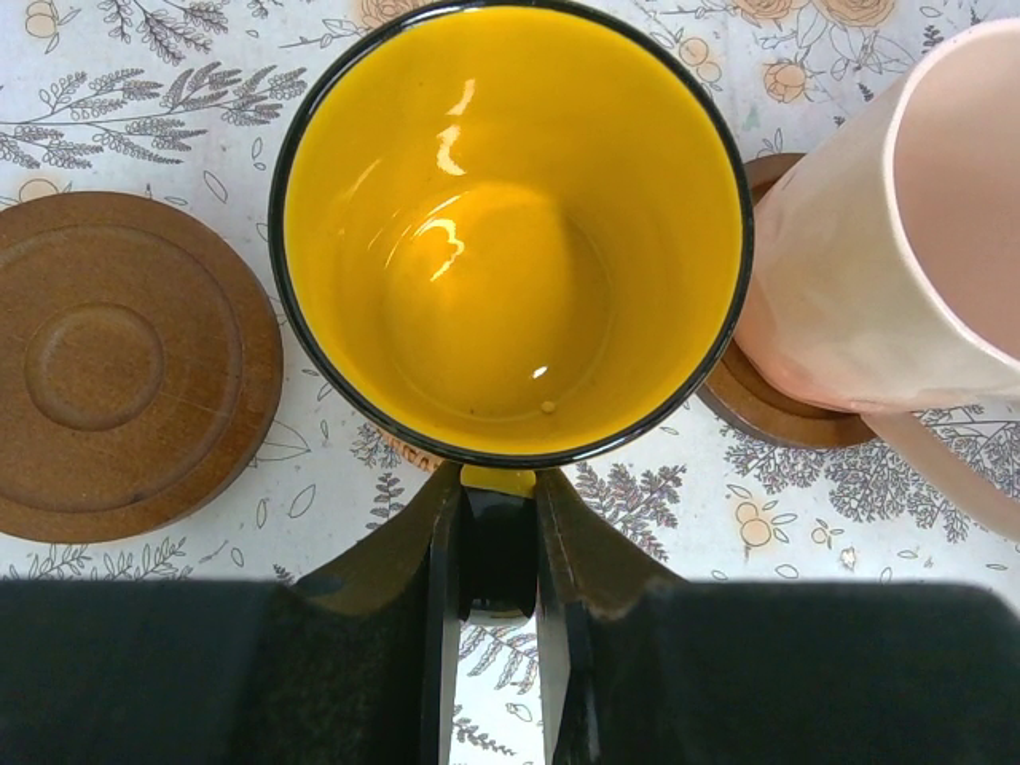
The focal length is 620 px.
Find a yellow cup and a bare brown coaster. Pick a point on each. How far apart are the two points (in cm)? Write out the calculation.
Yellow cup: at (512, 206), depth: about 17.4 cm
Bare brown coaster: at (144, 354), depth: about 19.2 cm
Offset in the image plane: about 12.2 cm
Depth offset = 19.2 - 17.4 = 1.8 cm
Distance = sqrt(offset in the image plane^2 + depth offset^2) = sqrt(12.2^2 + 1.8^2) = 12.3 cm
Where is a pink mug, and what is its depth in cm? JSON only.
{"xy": [883, 306], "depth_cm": 14.2}
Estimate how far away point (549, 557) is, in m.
0.087
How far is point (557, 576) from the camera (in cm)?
7.9
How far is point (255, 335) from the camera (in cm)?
19.5
